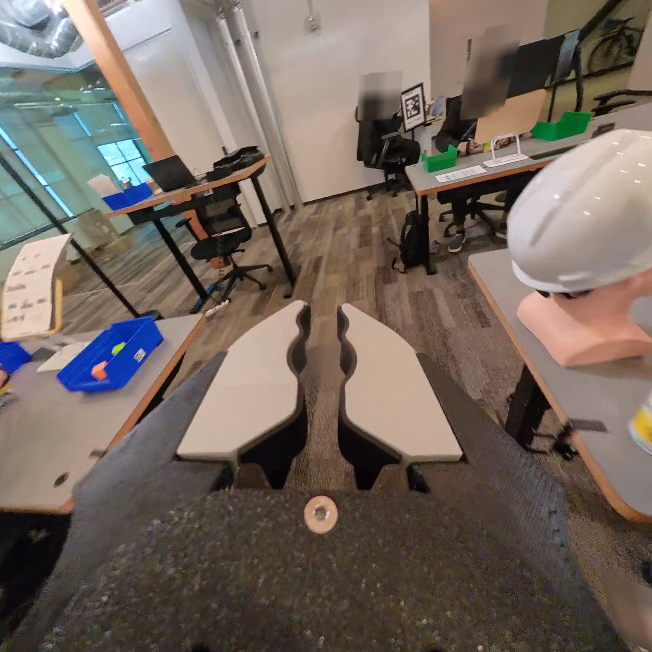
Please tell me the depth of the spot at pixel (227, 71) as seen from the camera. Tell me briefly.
About 3.79m from the camera.
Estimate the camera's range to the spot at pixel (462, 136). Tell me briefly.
Depth: 2.19m.
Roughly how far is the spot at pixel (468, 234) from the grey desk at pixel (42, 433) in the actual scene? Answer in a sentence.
It comes to 3.11m.
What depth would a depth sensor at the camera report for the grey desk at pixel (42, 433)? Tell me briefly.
Maybe 0.88m.
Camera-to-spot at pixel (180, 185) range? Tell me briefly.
2.11m or so.
